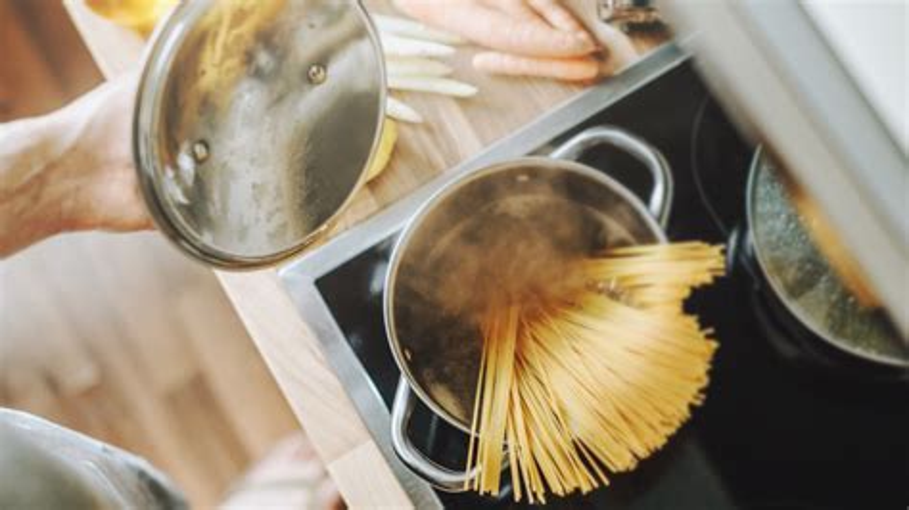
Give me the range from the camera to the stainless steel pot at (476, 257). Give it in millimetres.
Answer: Approximately 1131mm.
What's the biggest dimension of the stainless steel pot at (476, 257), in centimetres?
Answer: It comes to about 30.3cm.
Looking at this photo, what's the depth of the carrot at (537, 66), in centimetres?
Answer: That's 123.8cm.
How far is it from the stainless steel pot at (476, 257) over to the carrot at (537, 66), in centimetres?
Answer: They're about 20.7cm apart.
